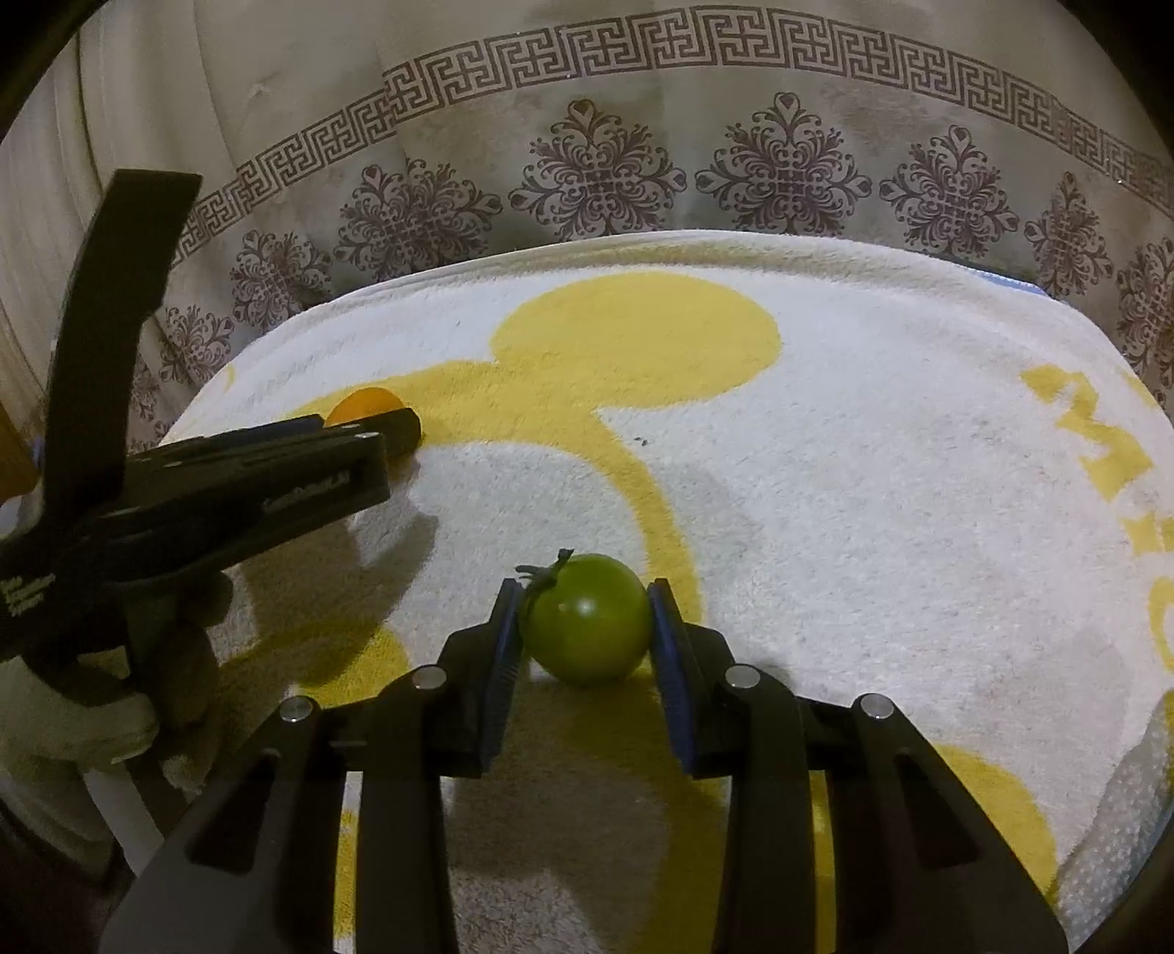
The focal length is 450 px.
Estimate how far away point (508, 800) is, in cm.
9.7
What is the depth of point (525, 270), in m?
0.296
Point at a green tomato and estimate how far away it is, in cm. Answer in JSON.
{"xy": [590, 626], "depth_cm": 10.0}
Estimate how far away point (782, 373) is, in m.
0.177
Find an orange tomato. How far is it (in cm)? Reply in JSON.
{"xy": [358, 403], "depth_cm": 17.4}
